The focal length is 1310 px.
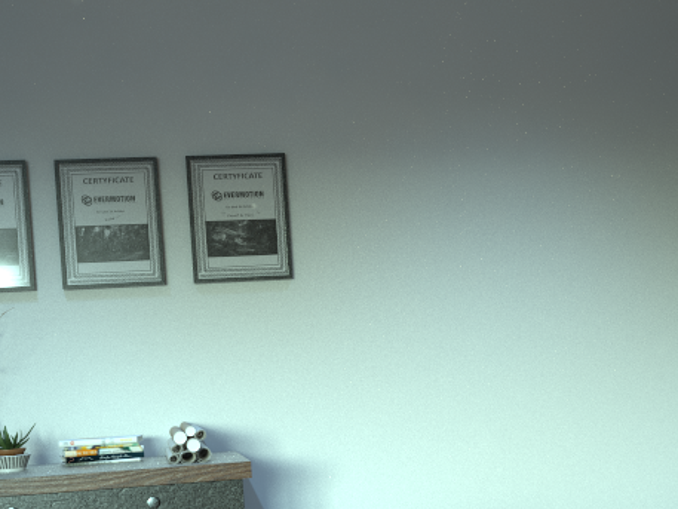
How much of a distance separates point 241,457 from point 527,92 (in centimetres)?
193

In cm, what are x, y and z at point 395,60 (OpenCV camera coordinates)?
(22, -76, 530)

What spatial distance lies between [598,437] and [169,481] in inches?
75.1

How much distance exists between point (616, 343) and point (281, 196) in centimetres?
148

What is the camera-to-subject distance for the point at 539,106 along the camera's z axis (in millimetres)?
5369

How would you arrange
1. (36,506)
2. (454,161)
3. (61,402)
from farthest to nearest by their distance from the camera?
(454,161) → (61,402) → (36,506)

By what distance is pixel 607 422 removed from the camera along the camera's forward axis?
5286 millimetres

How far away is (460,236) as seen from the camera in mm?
5270

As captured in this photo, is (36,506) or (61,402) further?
(61,402)

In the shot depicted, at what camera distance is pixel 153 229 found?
5068 millimetres

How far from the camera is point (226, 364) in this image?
5081 millimetres

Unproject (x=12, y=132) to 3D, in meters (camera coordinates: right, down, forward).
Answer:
(-1.22, -0.45, 5.05)

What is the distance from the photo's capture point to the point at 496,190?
17.4 feet

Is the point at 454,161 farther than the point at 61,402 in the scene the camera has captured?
Yes

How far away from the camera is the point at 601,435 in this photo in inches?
208

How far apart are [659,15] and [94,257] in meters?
2.48

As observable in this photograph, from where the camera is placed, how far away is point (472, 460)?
5185 millimetres

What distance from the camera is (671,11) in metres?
5.49

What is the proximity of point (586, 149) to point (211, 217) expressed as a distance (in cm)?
154

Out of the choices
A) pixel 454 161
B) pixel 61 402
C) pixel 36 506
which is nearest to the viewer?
pixel 36 506

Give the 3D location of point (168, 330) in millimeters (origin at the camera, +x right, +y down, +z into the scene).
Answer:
(-652, 291, 5059)

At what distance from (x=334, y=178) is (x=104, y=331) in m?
1.07
